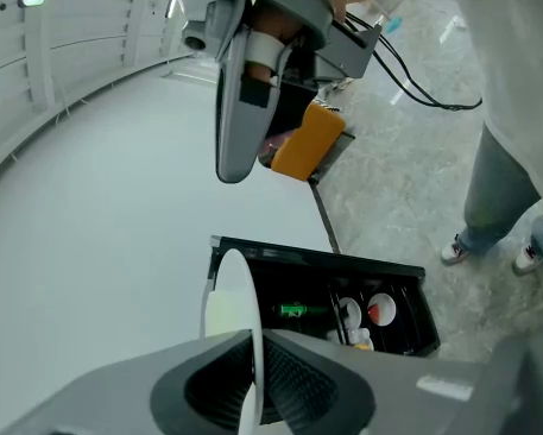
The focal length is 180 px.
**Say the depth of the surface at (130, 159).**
0.990m

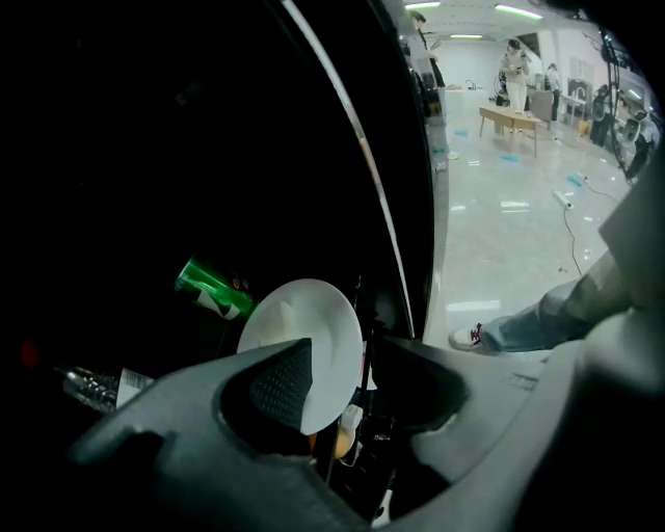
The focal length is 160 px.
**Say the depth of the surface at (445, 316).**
0.621m

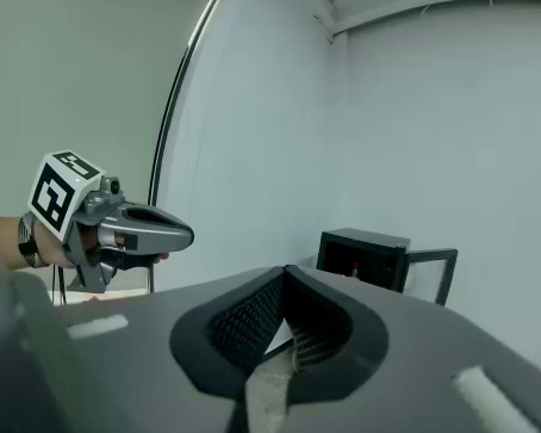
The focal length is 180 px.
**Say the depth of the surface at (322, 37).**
0.999m

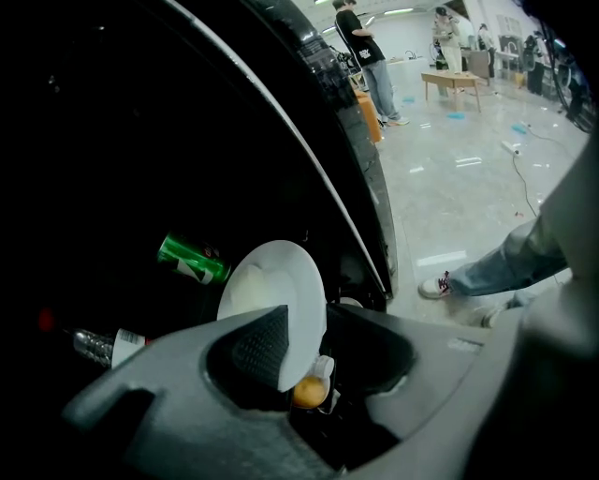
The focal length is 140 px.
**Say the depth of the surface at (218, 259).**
0.195m

